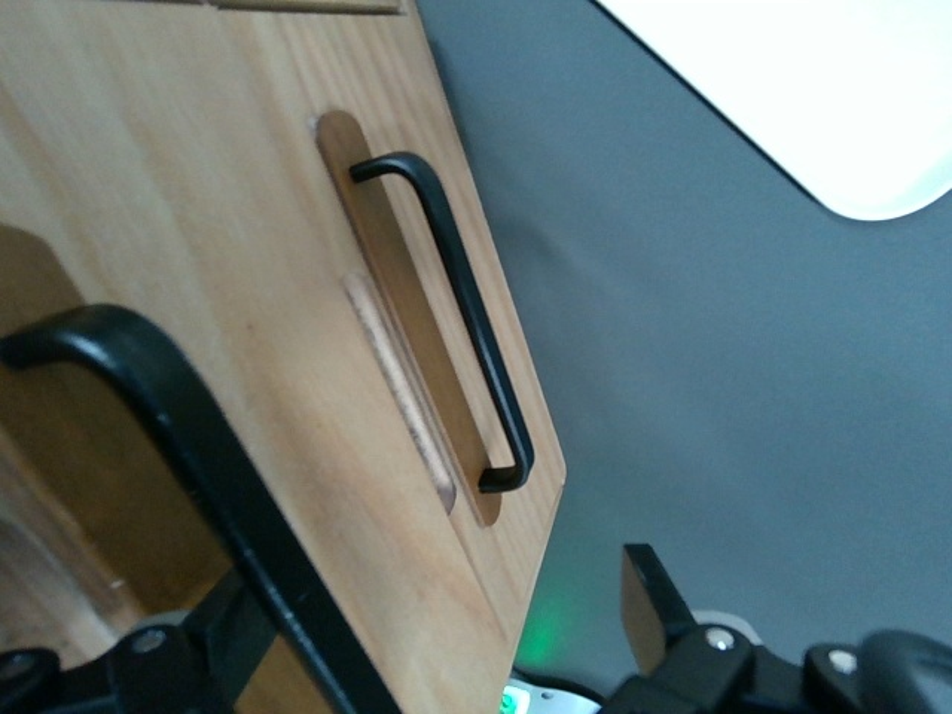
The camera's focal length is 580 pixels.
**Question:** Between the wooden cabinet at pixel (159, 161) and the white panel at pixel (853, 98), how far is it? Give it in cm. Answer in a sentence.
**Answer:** The straight-line distance between the white panel at pixel (853, 98) and the wooden cabinet at pixel (159, 161) is 29.4 cm.

